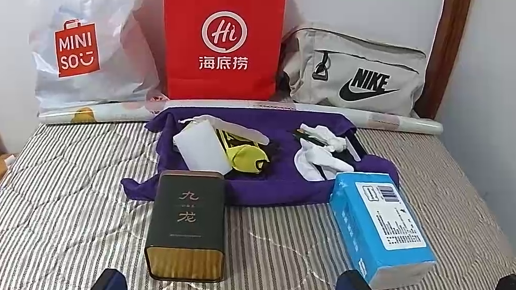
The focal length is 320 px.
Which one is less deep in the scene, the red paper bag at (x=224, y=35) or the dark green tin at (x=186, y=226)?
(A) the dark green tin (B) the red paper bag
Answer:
A
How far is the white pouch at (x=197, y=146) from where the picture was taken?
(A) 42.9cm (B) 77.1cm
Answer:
A
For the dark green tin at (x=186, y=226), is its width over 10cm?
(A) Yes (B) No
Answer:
B
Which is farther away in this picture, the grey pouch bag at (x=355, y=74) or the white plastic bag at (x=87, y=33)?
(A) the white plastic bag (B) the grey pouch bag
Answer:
B
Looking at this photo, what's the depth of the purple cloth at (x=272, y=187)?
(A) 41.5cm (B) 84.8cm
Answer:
A
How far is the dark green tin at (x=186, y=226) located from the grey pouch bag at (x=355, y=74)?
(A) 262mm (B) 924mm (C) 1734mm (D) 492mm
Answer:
D
